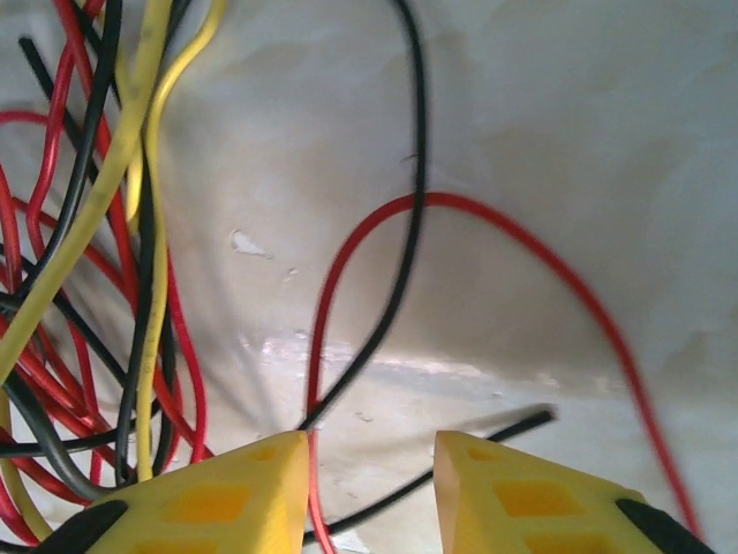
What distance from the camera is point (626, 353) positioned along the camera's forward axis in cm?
11.1

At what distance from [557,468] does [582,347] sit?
1.88 inches

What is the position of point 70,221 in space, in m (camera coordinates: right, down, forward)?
(-0.076, -0.016, 0.115)

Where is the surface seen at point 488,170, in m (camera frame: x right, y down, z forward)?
(0.028, -0.026, 0.106)

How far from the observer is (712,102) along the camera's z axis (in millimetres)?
93

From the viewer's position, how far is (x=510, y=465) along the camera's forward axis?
74mm

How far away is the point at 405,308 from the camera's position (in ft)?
0.392

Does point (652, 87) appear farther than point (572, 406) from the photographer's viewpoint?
No

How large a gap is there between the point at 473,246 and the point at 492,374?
3.5 centimetres

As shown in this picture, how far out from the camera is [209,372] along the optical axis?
138 mm

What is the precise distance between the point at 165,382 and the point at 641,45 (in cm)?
14.1

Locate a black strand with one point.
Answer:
[398, 289]

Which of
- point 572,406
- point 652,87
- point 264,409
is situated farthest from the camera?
point 264,409

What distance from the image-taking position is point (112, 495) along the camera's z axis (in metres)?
0.066

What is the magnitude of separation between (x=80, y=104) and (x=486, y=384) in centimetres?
13.3

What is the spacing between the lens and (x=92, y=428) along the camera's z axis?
126mm

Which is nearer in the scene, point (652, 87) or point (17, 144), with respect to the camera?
point (652, 87)

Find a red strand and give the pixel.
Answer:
[317,346]

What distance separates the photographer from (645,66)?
94 mm
